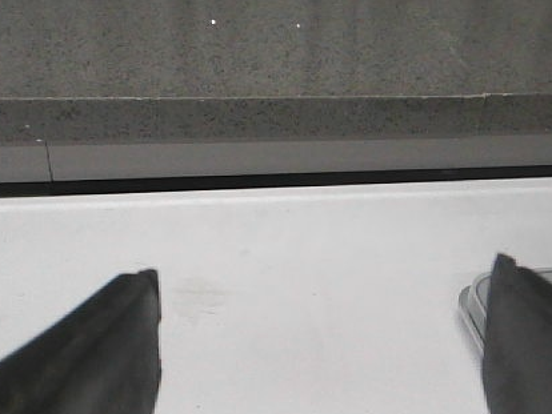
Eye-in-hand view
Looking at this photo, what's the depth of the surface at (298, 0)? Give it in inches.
28.0 inches.

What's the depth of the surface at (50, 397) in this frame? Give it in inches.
3.2 inches.

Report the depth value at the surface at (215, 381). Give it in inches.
17.0 inches.

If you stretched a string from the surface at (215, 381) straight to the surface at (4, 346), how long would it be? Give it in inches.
5.5 inches.

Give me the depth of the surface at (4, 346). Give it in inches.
17.7 inches.

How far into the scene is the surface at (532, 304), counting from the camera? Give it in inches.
3.9 inches.

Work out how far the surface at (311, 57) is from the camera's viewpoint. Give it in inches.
23.4 inches.

